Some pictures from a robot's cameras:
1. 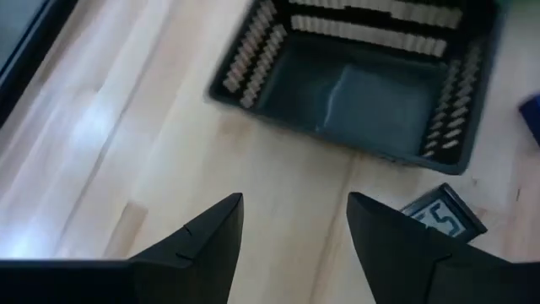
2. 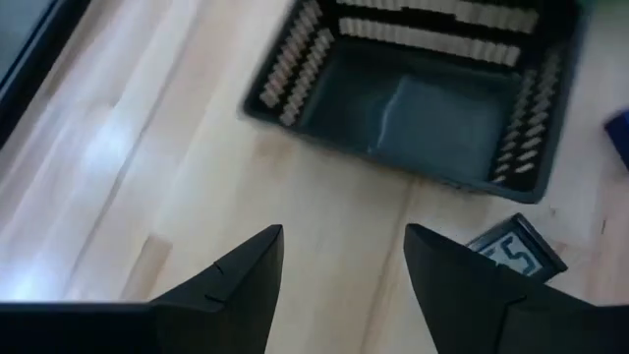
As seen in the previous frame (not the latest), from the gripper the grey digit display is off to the right.
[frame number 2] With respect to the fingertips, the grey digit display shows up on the right side of the frame.
